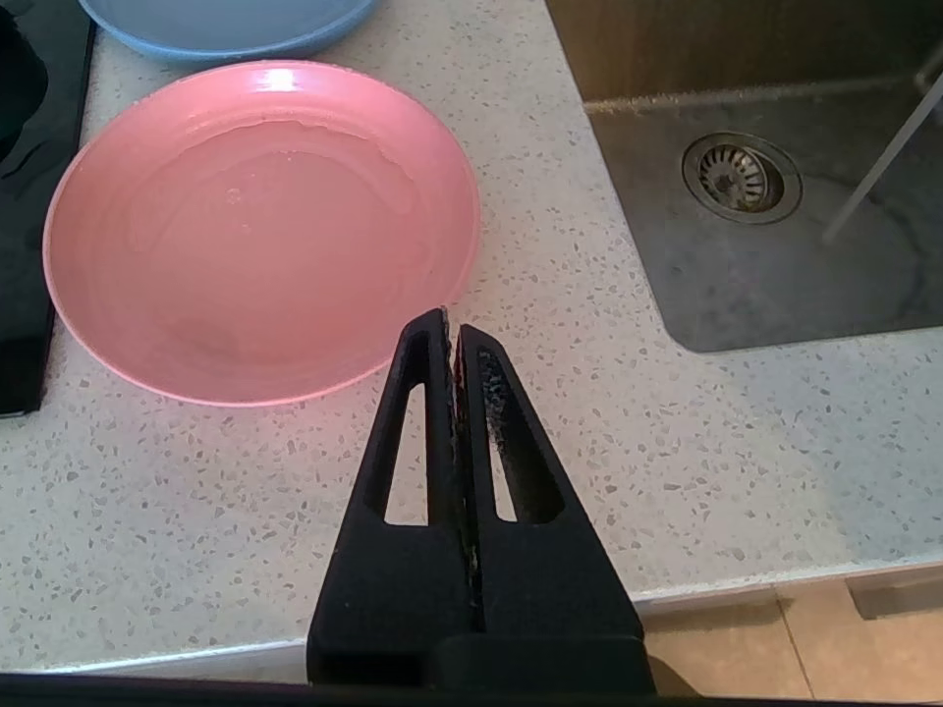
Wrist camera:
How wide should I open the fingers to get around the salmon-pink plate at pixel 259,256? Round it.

20 centimeters

